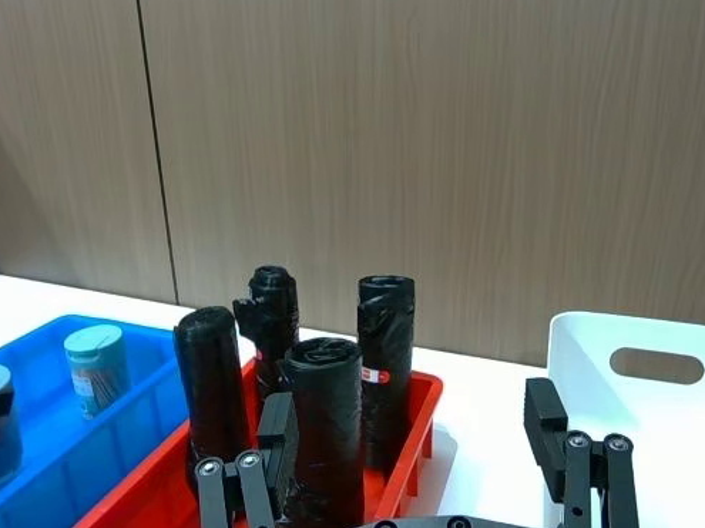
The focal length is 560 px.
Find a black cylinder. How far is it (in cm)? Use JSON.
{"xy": [386, 296], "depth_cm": 42.6}
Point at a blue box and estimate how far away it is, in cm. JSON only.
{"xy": [79, 457], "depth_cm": 40.1}
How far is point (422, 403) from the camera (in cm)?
47.4
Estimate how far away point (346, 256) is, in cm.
65.6
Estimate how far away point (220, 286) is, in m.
0.725
